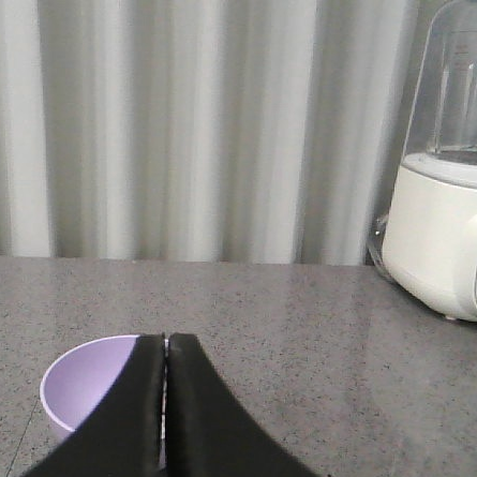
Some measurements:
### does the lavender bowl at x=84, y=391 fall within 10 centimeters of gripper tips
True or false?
False

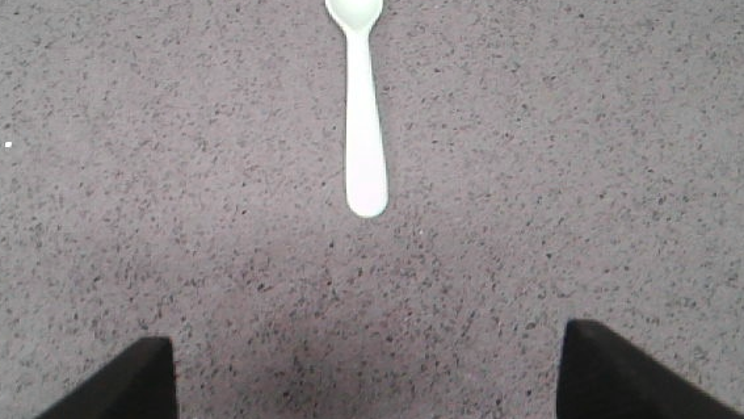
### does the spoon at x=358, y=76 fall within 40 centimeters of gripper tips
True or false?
True

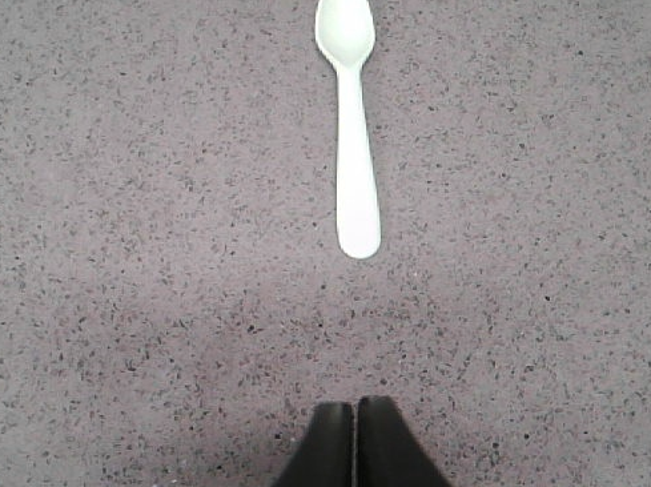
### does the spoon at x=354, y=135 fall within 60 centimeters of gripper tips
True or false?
True

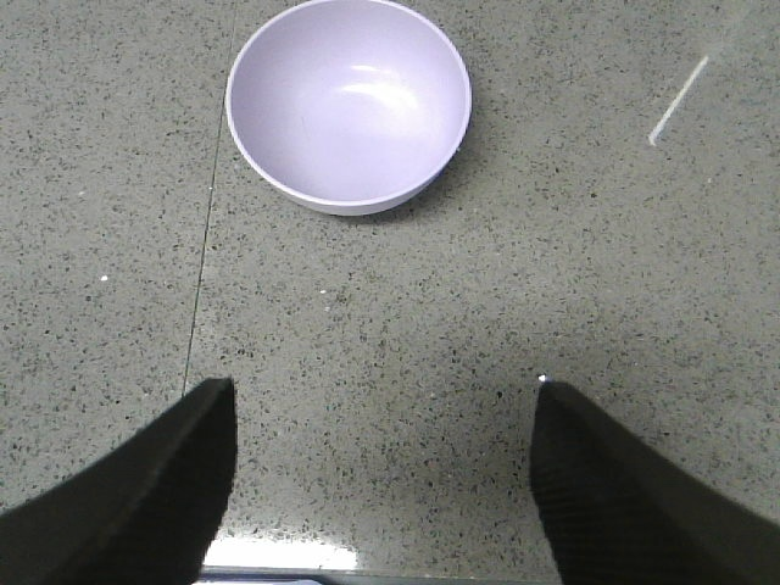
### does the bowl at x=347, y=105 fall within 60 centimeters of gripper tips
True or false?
True

